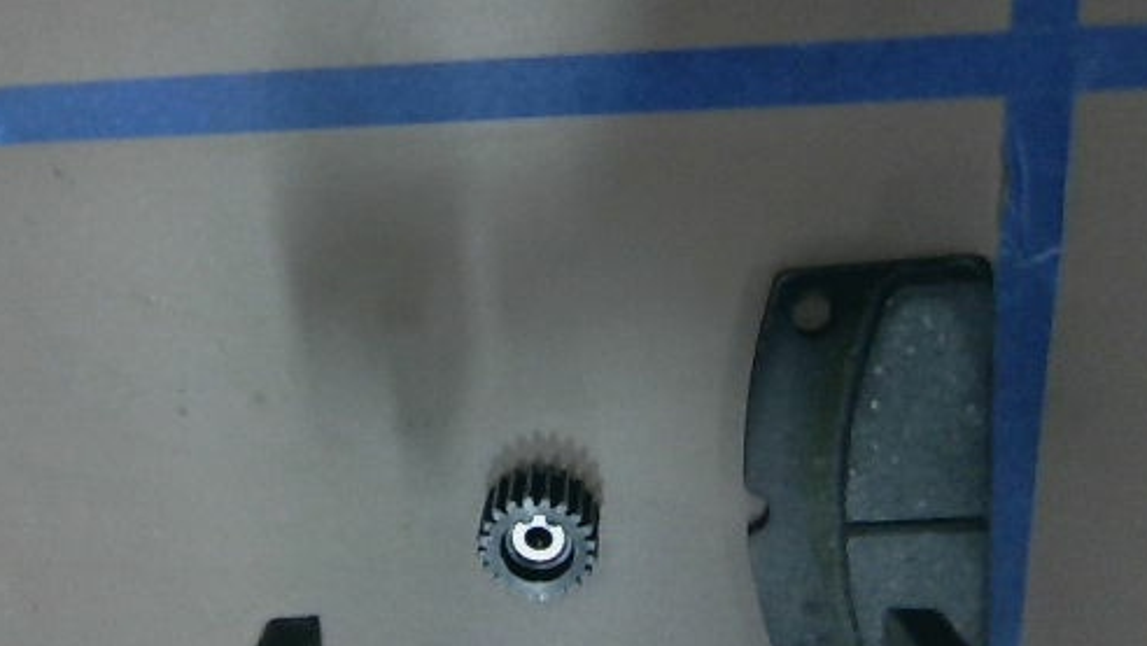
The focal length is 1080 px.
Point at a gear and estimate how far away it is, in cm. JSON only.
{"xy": [537, 532], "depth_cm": 19.5}
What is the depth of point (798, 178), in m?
0.175
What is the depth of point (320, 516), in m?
0.203
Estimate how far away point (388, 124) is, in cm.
17.8
